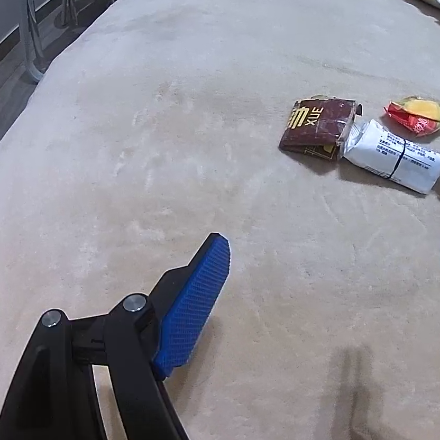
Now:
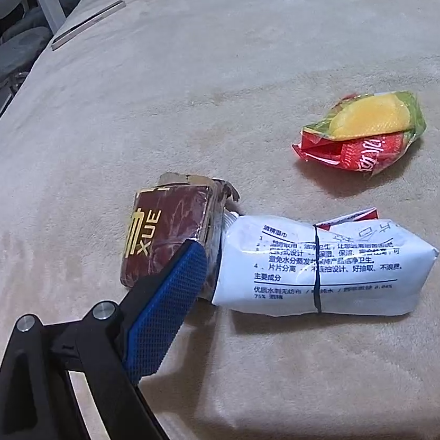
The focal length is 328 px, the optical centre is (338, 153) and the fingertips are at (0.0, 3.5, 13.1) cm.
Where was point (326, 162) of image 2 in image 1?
[399, 120]
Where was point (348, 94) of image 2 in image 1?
[412, 95]
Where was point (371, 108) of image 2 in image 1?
[425, 105]
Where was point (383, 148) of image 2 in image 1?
[427, 124]
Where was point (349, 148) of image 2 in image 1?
[412, 118]
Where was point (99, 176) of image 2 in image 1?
[261, 80]
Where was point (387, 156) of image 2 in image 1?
[428, 128]
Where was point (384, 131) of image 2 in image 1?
[429, 117]
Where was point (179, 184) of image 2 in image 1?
[334, 100]
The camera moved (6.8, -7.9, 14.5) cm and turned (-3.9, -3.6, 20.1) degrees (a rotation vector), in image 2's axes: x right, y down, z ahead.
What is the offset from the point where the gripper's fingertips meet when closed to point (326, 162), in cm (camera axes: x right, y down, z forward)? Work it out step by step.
Same point in image 1: (399, 120)
Lens distortion: small
Without the rotation = (399, 120) rotated by (3.9, 3.6, -20.1) degrees = (402, 74)
Shift in y = 74 - 162 = -88 px
Pixels from centre = 74 - 153 = -79 px
Depth = (focal length * move down - pixels from centre * move ahead) / shift = (328 * (-7.9) - (-79) * 14.5) / (-88) = (-2591.2 - (-1145.5)) / (-88) = -1445.7 / (-88) = 16.4 cm
Right of the camera = (x - centre x) * depth / focal length = (326 - 338) * 16.4 / 328 = -0.6 cm
Down from the camera = (y - centre y) * depth / focal length = (162 - 153) * 16.4 / 328 = 0.4 cm
From the fingertips = (right, down, depth) - fingertips = (-0.6, 0.4, 16.4) - (0.0, 3.5, 13.1) = (-0.6, -3.1, 3.3) cm
Would closing now pinch that exact spot? no
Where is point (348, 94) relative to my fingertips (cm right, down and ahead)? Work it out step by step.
Same point in image 1: (412, 95)
Lens distortion: small
Without the rotation = (412, 95) rotated by (3.9, 3.6, -20.1) degrees = (406, 45)
Shift in x = 406 - 348 = 58 px
Pixels from centre = 406 - 338 = 68 px
Depth = (focal length * move right - pixels from centre * move ahead) / shift = (328 * 6.8 - 68 * 14.5) / 58 = (2230.4 - 986) / 58 = 1244.4 / 58 = 21.5 cm
Right of the camera = (x - centre x) * depth / focal length = (348 - 338) * 21.5 / 328 = 0.7 cm
Down from the camera = (y - centre y) * depth / focal length = (94 - 153) * 21.5 / 328 = -3.9 cm
From the fingertips = (right, down, depth) - fingertips = (0.7, -3.9, 21.5) - (0.0, 3.5, 13.1) = (0.7, -7.4, 8.4) cm
Would closing now pinch that exact spot? no
